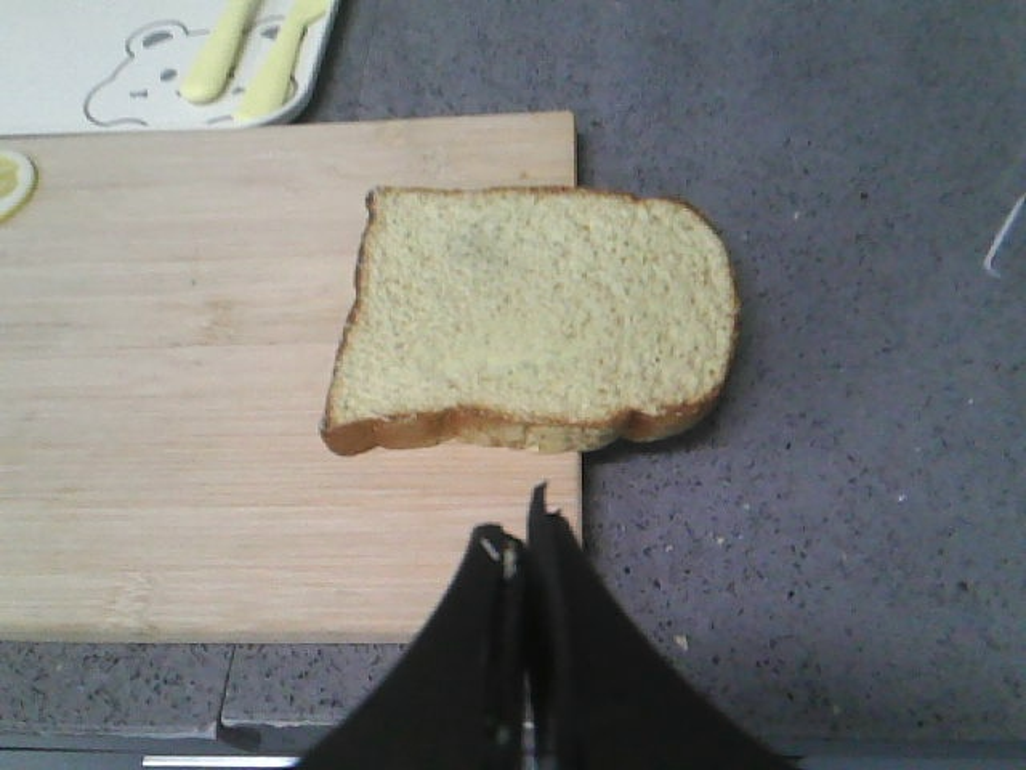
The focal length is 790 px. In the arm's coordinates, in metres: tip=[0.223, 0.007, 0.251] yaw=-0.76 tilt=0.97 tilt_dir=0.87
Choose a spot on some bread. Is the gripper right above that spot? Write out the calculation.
Bread: pixel (550, 320)
Going straight down, the gripper lands at: (572, 746)
Error right in the picture ≈ 0.001 m
Error up in the picture ≈ 0.132 m
Picture right, in the arm's axes = (cos(yaw), sin(yaw)) = (cos(-0.76), sin(-0.76)) = (0.725, -0.689)
Picture up, in the arm's axes = (-sin(yaw), cos(yaw)) = (0.689, 0.725)
Move = error right * picture right + error up * picture up = 0.001 * (0.725, -0.689) + 0.132 * (0.689, 0.725) = (0.092, 0.095) m
Target = tip + move = (0.223, 0.007) + (0.092, 0.095) = (0.315, 0.102) m
Length of the move = sqrt(0.092^2 + 0.095^2) = 0.132 m
Lined up (within 0.02 m)? 0.132 >= 0.02, so no
